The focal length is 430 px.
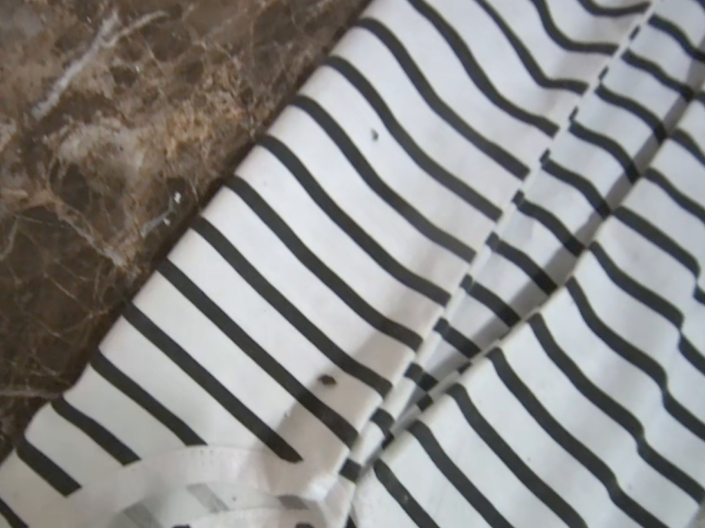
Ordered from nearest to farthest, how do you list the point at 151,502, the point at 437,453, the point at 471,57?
the point at 151,502, the point at 437,453, the point at 471,57

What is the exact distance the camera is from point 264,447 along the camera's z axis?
0.14m

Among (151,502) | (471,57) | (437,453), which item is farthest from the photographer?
(471,57)

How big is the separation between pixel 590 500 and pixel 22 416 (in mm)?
200

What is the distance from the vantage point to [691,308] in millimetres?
196

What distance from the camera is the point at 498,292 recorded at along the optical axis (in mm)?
179

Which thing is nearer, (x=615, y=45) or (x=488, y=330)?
(x=488, y=330)

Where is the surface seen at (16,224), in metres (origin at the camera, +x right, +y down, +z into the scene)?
(-0.118, -0.014, 0.130)

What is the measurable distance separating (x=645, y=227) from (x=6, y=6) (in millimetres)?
249

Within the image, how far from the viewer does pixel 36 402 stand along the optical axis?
12.4 cm

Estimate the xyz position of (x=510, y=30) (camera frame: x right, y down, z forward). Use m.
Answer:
(0.056, -0.083, 0.195)

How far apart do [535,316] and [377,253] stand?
60mm

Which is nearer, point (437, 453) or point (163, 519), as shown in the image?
point (163, 519)

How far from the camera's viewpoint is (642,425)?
0.18 metres

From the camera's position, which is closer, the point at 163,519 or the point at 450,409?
the point at 163,519

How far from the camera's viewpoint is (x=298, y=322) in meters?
0.15

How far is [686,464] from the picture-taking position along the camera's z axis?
7.27 inches

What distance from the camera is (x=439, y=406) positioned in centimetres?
16.3

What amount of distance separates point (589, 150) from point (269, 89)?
12.4 centimetres

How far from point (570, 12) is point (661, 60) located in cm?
4.0

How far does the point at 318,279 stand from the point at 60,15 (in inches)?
5.22

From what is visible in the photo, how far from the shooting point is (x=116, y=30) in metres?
0.15

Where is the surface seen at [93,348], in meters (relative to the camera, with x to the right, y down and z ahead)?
(-0.090, 0.027, 0.133)
